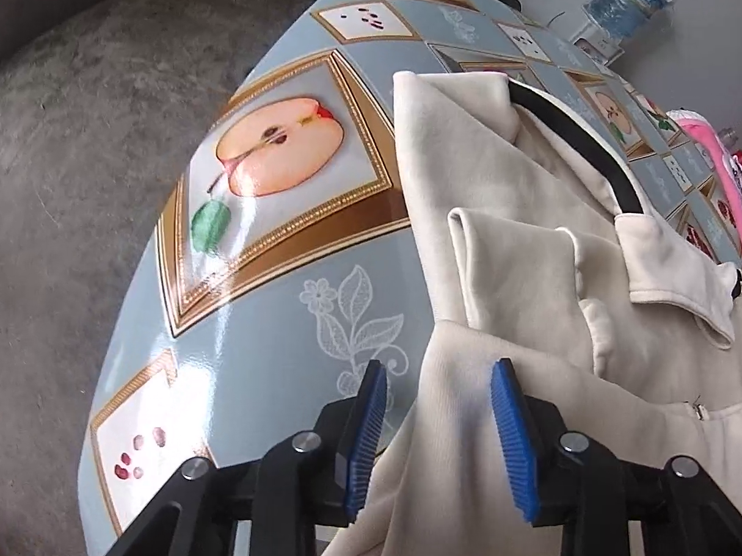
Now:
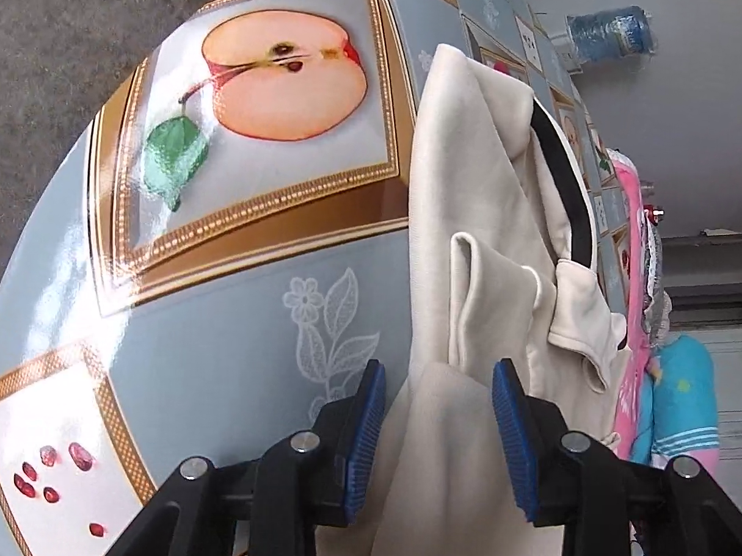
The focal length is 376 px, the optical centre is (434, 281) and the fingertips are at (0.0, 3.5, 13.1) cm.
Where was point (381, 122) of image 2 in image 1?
[363, 152]
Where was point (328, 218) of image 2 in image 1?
[331, 231]
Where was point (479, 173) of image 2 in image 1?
[467, 161]
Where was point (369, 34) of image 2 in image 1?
[337, 93]
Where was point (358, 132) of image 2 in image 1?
[344, 165]
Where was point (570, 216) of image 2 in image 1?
[604, 173]
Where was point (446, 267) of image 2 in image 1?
[448, 243]
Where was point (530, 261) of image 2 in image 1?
[572, 225]
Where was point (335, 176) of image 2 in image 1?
[329, 202]
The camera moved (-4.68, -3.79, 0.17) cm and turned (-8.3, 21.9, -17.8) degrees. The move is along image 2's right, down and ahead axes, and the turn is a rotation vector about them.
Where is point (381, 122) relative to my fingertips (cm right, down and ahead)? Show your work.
In image 1: (363, 152)
Lens distortion: small
With the camera's turn undone = (363, 152) rotated by (8.3, -21.9, 17.8) degrees = (251, 18)
Shift in x = 251 - 381 = -130 px
Pixels from centre = 251 - 434 = -183 px
Depth = (focal length × move right - pixels from centre × move ahead) / shift = (376 × (-4.68) - (-183) × 0.17) / (-130) = (-1759.68 - (-31.11)) / (-130) = -1728.57 / (-130) = 13.3 cm
Right of the camera ≈ -2.0 cm
Down from the camera ≈ -6.0 cm
From the fingertips = (right, down, depth) - fingertips = (-2.0, -6.0, 13.3) - (0.0, 3.5, 13.1) = (-2.0, -9.5, 0.2) cm
Between the fingers? no
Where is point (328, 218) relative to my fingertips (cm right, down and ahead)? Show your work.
In image 1: (331, 231)
Lens distortion: small
With the camera's turn undone = (331, 231) rotated by (8.3, -21.9, 17.8) degrees = (180, 95)
Shift in x = 180 - 328 = -148 px
Pixels from centre = 180 - 434 = -254 px
Depth = (focal length × move right - pixels from centre × move ahead) / shift = (376 × (-4.68) - (-254) × 0.17) / (-148) = (-1759.68 - (-43.18)) / (-148) = -1716.5 / (-148) = 11.6 cm
Right of the camera = (x - centre x) × depth / focal length = (328 - 434) × 11.6 / 376 = -3.3 cm
Down from the camera = (y - centre y) × depth / focal length = (218 - 281) × 11.6 / 376 = -1.9 cm
From the fingertips = (right, down, depth) - fingertips = (-3.3, -1.9, 11.6) - (0.0, 3.5, 13.1) = (-3.3, -5.4, -1.5) cm
Between the fingers? no
